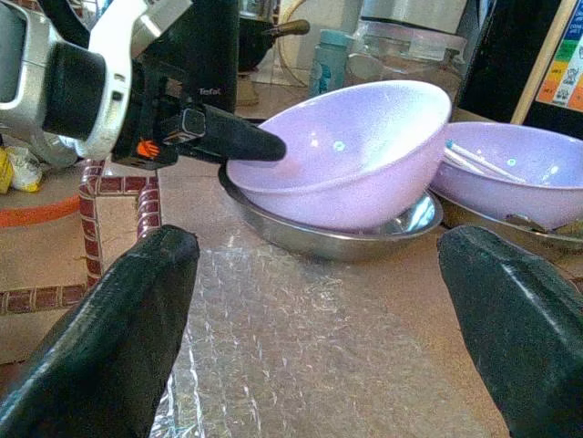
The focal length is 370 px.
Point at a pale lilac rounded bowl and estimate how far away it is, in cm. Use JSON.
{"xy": [365, 143], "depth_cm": 29.3}
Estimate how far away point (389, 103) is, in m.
0.277
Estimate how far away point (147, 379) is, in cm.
6.6
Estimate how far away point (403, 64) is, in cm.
40.4
